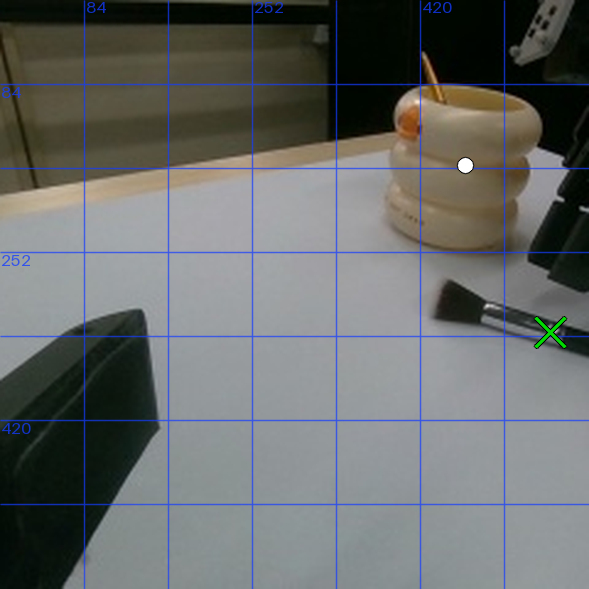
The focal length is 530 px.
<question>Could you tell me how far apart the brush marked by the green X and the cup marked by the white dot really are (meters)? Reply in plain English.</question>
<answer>They're about 0.125 meters apart.</answer>
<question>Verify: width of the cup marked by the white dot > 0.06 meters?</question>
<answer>Yes.</answer>
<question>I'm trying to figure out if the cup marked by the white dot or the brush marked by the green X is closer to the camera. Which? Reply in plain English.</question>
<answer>Looks like the brush.</answer>
